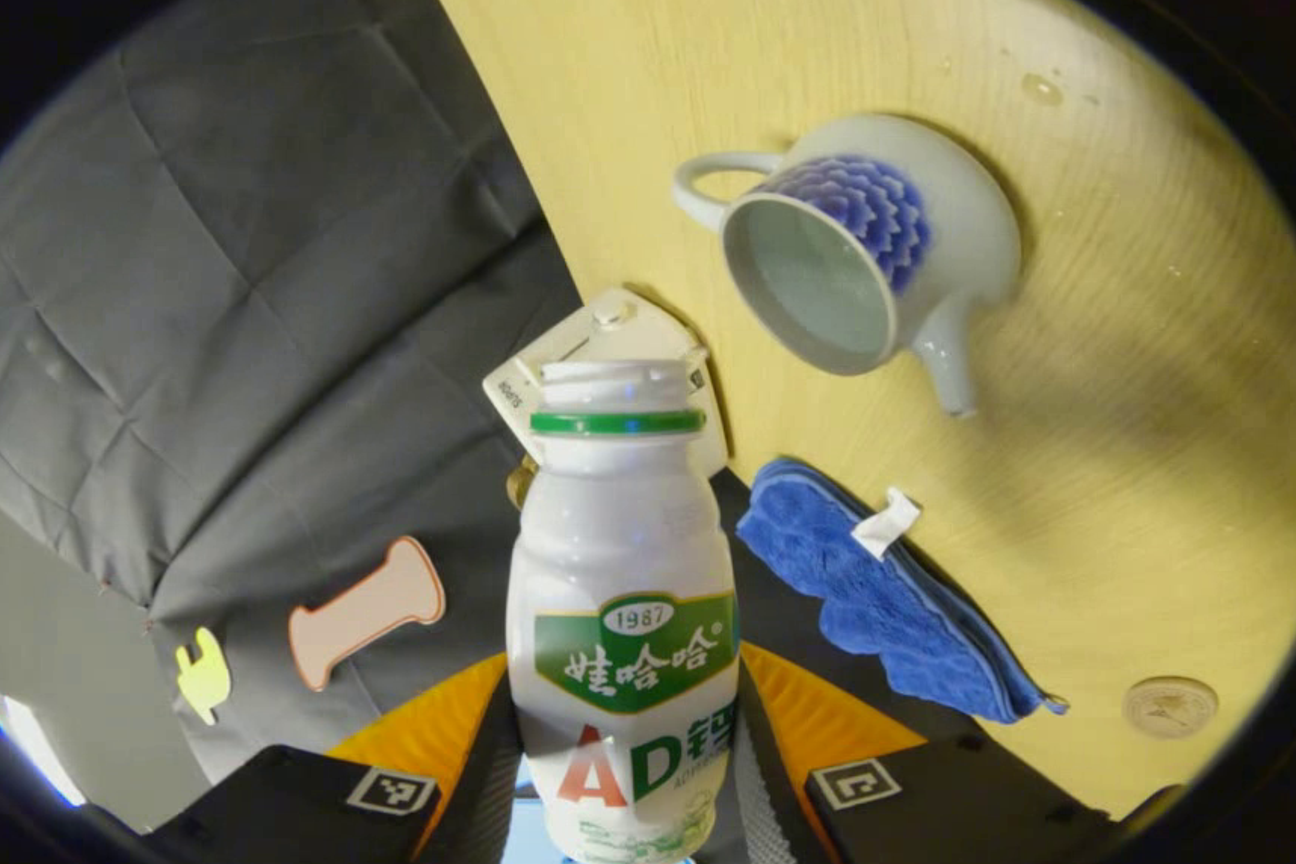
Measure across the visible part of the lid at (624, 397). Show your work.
Actual size: about 3.1 cm
Endpoints: (544, 397), (686, 397)
Size in the image = 686 - 544 = 142 px
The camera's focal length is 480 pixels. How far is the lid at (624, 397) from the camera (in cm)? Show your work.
Depth = focal length * actual size / size in the image = 480 * 3.1 / 142 = 10.5 cm
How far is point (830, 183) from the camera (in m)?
0.099
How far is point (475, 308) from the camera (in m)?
0.673
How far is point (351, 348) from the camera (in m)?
0.615
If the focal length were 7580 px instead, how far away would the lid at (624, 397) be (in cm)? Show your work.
Depth = focal length * actual size / size in the image = 7580 * 3.1 / 142 = 165.5 cm
